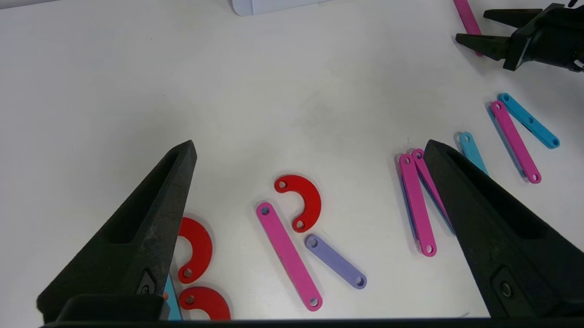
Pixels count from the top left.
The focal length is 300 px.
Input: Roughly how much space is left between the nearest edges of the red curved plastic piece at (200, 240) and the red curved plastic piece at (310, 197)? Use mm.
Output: 89
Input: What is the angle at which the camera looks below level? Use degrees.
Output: 73
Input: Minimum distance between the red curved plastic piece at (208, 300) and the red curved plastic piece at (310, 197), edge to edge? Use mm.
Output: 104
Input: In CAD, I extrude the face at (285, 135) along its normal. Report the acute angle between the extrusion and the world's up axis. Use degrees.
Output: 0
